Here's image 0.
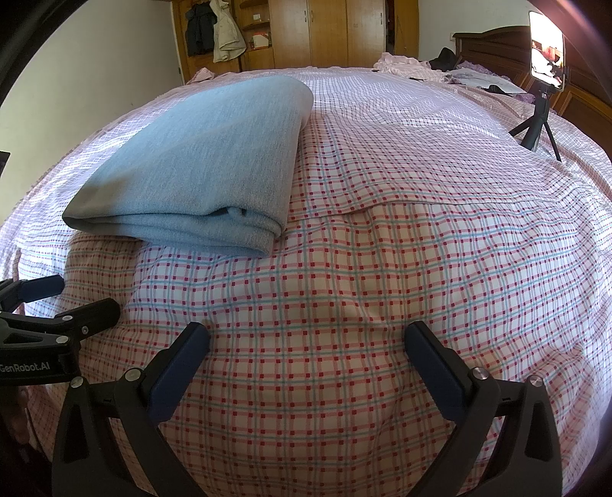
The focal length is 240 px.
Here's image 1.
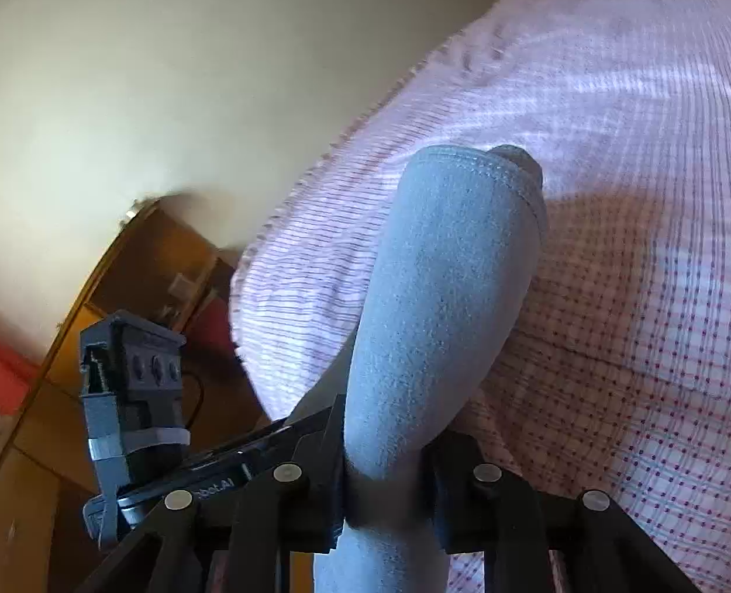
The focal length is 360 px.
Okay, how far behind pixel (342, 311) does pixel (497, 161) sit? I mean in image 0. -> About 6.6 centimetres
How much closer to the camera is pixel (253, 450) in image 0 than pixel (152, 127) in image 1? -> 114.2 centimetres
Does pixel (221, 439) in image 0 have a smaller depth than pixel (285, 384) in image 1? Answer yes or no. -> Yes
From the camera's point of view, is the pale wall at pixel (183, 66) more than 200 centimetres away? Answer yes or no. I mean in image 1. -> No
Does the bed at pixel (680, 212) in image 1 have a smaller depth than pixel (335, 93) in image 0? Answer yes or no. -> Yes
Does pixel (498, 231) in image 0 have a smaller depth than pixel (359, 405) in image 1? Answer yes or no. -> No
